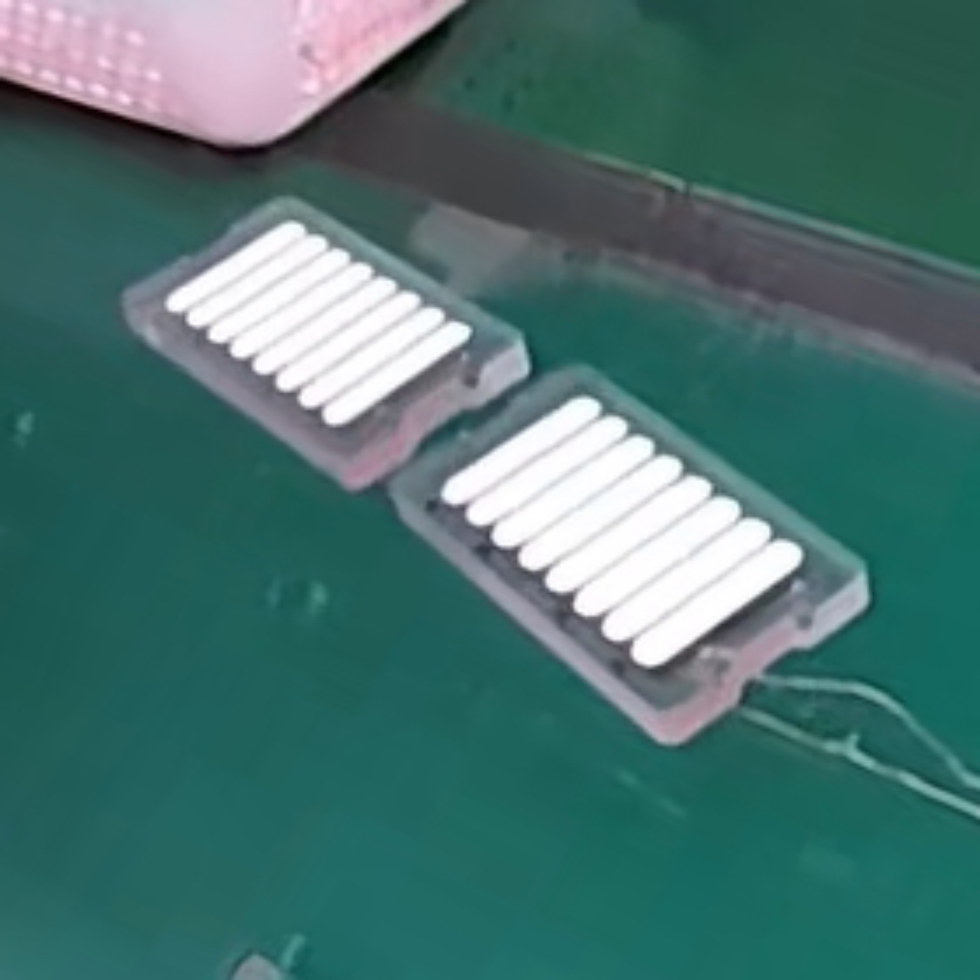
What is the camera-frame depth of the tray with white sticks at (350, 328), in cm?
61.3
